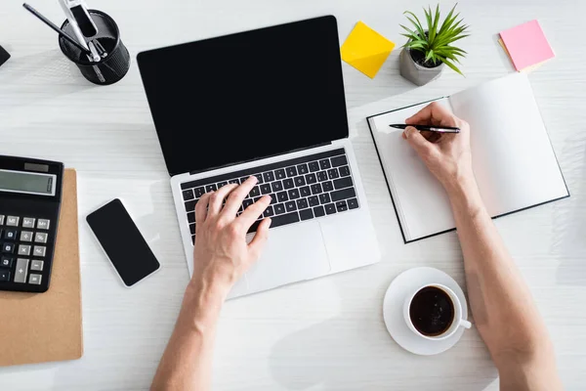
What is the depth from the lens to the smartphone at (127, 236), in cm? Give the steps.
Edge pixels: (100, 206), (144, 278)
True size across the line of sight ≈ 16.6 cm
Size in pixels = √((144 − 100)² + (278 − 206)²) = 84 px
Focal length ≈ 490 px
Distance = focal length × true size / size in pixels = 490 × 16.6 / 84 = 96.8 cm
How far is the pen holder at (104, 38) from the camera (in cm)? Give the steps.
Edge pixels: (87, 9), (120, 80)
True size across the line of sight ≈ 15.0 cm
Size in pixels = √((120 − 87)² + (80 − 9)²) = 78 px
Distance = focal length × true size / size in pixels = 490 × 15.0 / 78 = 94.2 cm
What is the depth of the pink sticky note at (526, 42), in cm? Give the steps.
Edge pixels: (516, 25), (536, 65)
True size across the line of sight ≈ 9.7 cm
Size in pixels = √((536 − 516)² + (65 − 25)²) = 45 px
Distance = focal length × true size / size in pixels = 490 × 9.7 / 45 = 105.6 cm
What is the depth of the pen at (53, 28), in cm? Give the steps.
Edge pixels: (22, 3), (89, 54)
True size across the line of sight ≈ 14.8 cm
Size in pixels = √((89 − 22)² + (54 − 3)²) = 84 px
Distance = focal length × true size / size in pixels = 490 × 14.8 / 84 = 86.3 cm
